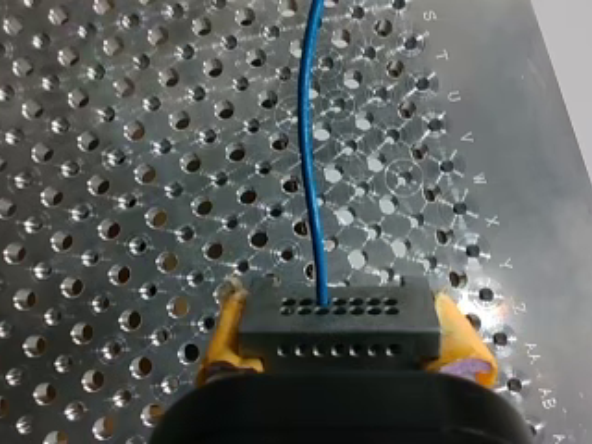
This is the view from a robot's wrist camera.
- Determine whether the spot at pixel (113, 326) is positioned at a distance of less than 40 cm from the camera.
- yes
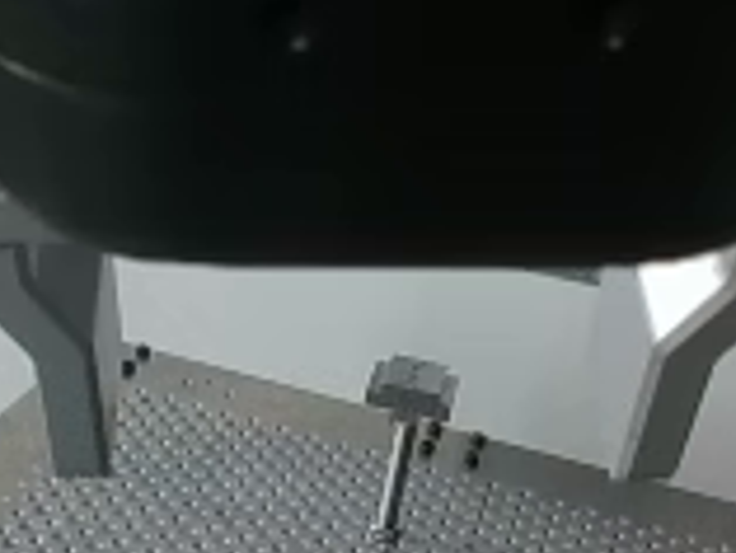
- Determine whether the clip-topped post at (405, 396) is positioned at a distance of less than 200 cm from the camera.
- yes
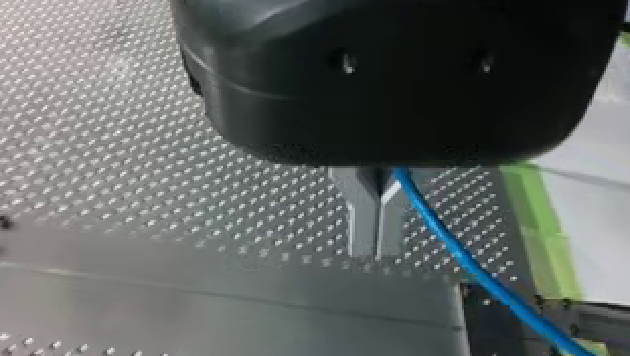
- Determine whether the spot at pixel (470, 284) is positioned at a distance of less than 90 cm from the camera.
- yes
